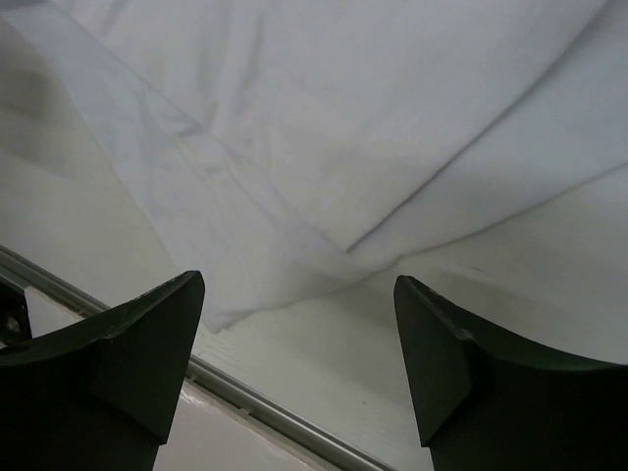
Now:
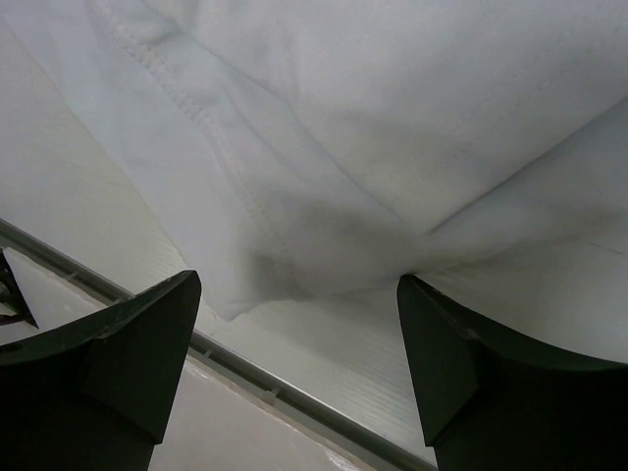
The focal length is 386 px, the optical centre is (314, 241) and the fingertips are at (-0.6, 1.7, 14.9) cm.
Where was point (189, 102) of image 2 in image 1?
[201, 171]
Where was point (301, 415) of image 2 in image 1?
[271, 430]
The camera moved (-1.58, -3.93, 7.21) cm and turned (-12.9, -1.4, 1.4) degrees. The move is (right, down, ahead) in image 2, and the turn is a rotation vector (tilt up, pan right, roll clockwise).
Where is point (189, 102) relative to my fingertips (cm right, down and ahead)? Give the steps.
Match in image 1: (201, 171)
Lens distortion: small
With the camera's turn undone = (201, 171) rotated by (12.9, 1.4, -1.4) degrees = (201, 80)
Parallax in y = 80 - 102 = -22 px
Pixels from centre = 80 - 241 = -161 px
Depth = (focal length × move down - pixels from centre × move ahead) / parallax = (386 × (-3.93) - (-161) × 7.21) / (-22) = (-1516.98 - (-1160.81)) / (-22) = -356.17 / (-22) = 16.2 cm
Right of the camera = (x - centre x) × depth / focal length = (189 - 314) × 16.2 / 386 = -5.2 cm
Down from the camera = (y - centre y) × depth / focal length = (102 - 241) × 16.2 / 386 = -5.8 cm
Offset = (right, down, depth) - fingertips = (-5.2, -5.8, 16.2) - (-0.6, 1.7, 14.9) = (-4.6, -7.5, 1.3) cm
If I closed now, would that point be between the fingertips? no
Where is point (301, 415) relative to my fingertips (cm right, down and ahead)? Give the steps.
Match in image 1: (271, 430)
Lens distortion: small
With the camera's turn undone = (271, 430) rotated by (12.9, 1.4, -1.4) degrees = (287, 332)
Parallax in y = 332 - 415 = -83 px
Pixels from centre = 332 - 241 = 91 px
Depth = (focal length × move down - pixels from centre × move ahead) / parallax = (386 × (-3.93) - 91 × 7.21) / (-83) = (-1516.98 - 656.11) / (-83) = -2173.09 / (-83) = 26.2 cm
Right of the camera = (x - centre x) × depth / focal length = (301 - 314) × 26.2 / 386 = -0.9 cm
Down from the camera = (y - centre y) × depth / focal length = (415 - 241) × 26.2 / 386 = 11.8 cm
Offset = (right, down, depth) - fingertips = (-0.9, 11.8, 26.2) - (-0.6, 1.7, 14.9) = (-0.3, 10.1, 11.3) cm
If I closed now, would that point be between the fingertips? no
